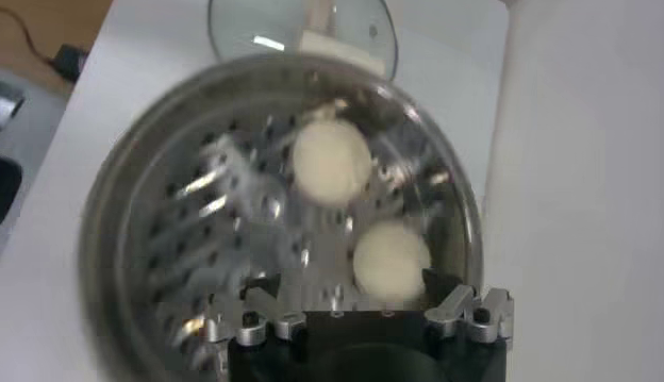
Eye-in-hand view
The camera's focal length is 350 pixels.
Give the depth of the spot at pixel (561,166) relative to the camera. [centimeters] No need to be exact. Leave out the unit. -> 48
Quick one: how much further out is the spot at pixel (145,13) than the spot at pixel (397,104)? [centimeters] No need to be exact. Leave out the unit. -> 16
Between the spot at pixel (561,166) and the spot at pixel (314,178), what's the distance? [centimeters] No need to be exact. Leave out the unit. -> 38
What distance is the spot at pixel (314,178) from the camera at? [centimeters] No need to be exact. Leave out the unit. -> 30
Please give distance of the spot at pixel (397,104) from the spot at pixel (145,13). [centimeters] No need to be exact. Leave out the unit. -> 37
